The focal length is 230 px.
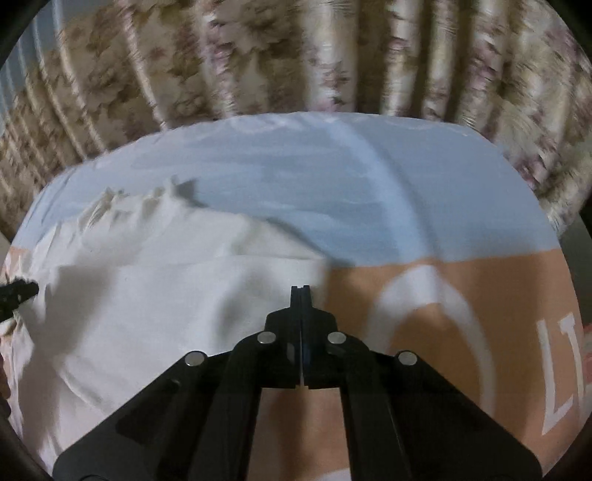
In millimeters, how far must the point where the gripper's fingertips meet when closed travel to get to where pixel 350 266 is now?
41

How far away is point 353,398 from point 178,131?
1.255ft

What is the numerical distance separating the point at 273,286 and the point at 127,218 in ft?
0.57

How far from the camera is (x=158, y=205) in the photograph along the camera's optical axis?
18.8cm

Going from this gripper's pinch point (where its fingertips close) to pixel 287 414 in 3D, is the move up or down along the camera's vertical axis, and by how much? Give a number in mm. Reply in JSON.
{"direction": "down", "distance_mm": 58}

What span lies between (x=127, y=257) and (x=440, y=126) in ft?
1.33

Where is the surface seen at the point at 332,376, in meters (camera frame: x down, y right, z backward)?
(0.046, 0.012, -0.064)

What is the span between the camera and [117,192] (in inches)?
8.78

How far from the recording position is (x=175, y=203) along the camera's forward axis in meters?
0.18

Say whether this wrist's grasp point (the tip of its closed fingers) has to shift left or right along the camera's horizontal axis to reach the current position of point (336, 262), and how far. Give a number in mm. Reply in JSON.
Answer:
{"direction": "right", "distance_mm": 25}

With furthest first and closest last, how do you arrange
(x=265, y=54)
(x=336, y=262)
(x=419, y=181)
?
(x=265, y=54) > (x=419, y=181) > (x=336, y=262)

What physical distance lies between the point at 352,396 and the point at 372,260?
4.14 inches

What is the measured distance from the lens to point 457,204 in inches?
6.53

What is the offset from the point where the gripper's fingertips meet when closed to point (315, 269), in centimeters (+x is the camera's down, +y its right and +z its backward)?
(-1.7, 1.0, -0.2)

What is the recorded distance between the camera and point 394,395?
53mm

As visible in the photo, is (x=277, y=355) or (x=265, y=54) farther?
(x=265, y=54)

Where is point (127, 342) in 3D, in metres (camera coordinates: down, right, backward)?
(0.071, -0.113, -0.110)

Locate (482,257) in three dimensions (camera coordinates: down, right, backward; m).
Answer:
(0.017, 0.146, -0.135)

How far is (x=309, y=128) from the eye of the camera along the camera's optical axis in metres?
0.25

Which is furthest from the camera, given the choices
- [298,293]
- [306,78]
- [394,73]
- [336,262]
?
[306,78]

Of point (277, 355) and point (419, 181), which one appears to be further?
point (419, 181)

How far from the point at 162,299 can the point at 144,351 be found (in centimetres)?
3.8

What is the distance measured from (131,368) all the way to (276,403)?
93 millimetres

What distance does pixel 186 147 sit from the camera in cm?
26.1

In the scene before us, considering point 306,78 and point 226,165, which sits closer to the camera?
point 226,165

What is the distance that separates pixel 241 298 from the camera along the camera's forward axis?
0.12 metres

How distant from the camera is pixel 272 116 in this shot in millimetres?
281
